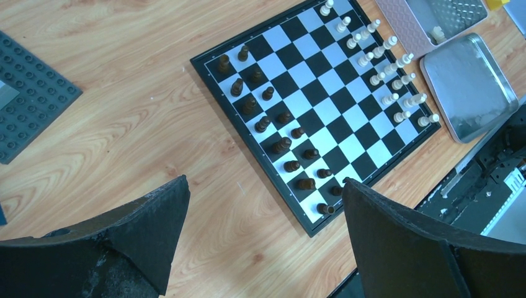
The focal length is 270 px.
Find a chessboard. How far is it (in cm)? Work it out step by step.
Position in the image: (351, 141)
Edges: (266, 21), (375, 182)
Size in pixels = √((375 − 266)² + (182 − 21)²) = 194 px
Actual size ≈ 31.3 cm
Depth = focal length × actual size ÷ size in pixels = 270 × 31.3 ÷ 194 = 43.6 cm
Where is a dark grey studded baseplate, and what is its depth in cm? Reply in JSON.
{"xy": [39, 93], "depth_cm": 34.8}
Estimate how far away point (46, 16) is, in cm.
37.3
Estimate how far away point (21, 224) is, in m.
0.330
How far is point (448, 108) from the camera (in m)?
0.508
